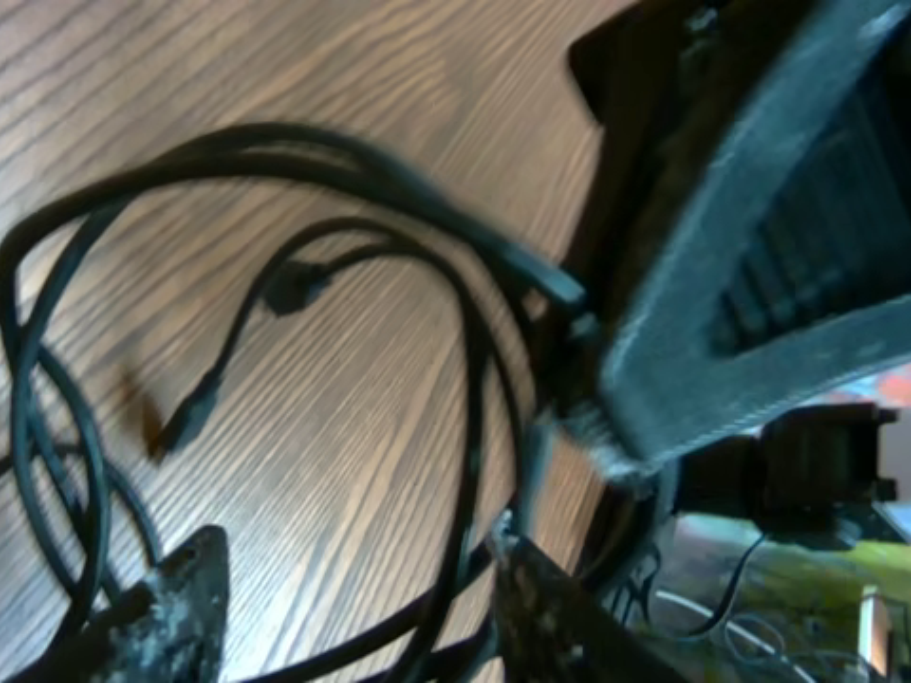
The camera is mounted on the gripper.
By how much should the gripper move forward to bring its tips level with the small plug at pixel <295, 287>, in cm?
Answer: Around 19.0cm
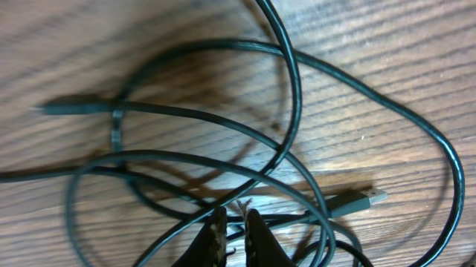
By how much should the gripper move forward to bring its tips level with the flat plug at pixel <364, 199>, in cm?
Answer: Around 4.6cm
